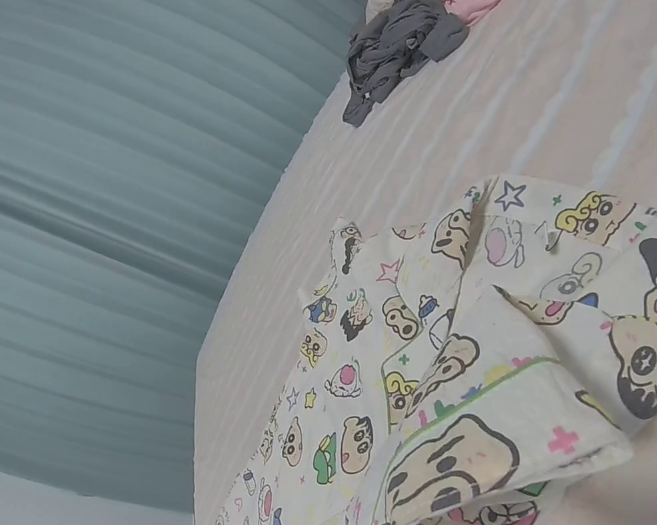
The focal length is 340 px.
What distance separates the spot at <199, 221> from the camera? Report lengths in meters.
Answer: It's roughly 1.615 meters from the lens.
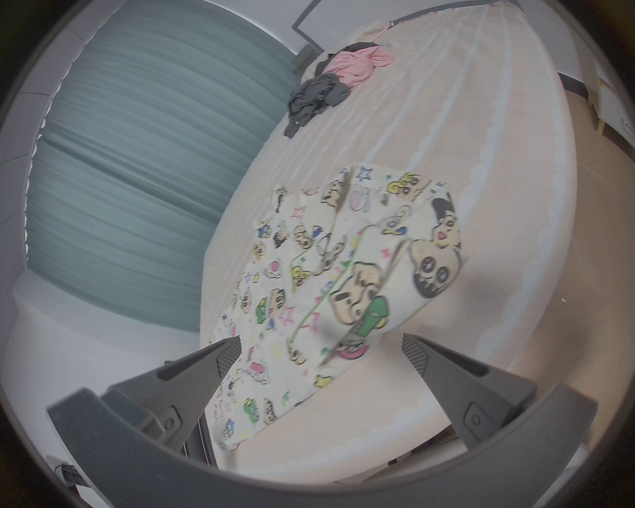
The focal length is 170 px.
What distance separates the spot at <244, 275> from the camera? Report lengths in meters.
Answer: It's roughly 0.403 meters from the lens.
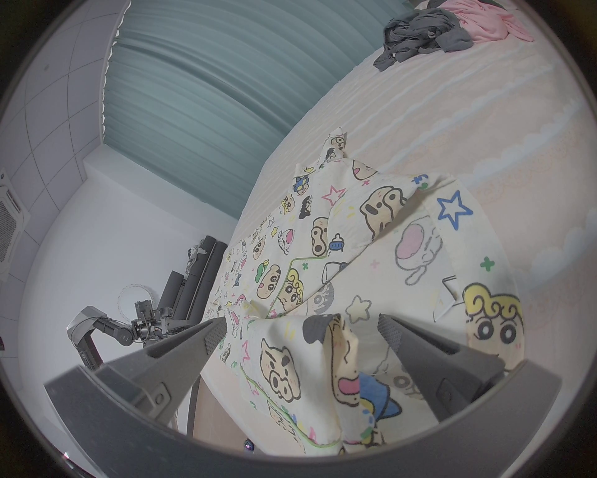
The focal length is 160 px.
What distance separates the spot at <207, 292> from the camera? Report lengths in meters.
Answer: It's roughly 1.794 meters from the lens.
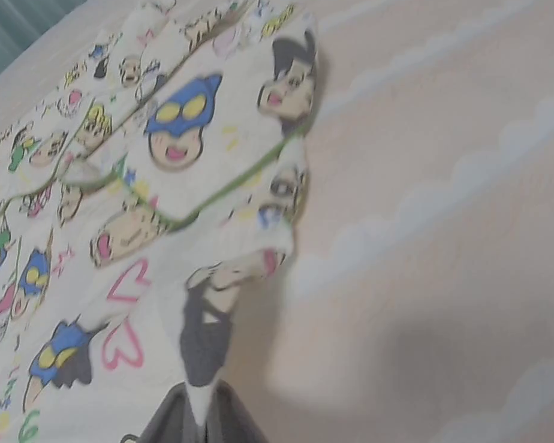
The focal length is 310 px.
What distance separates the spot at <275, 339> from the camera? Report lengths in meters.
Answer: It's roughly 0.109 meters from the lens.
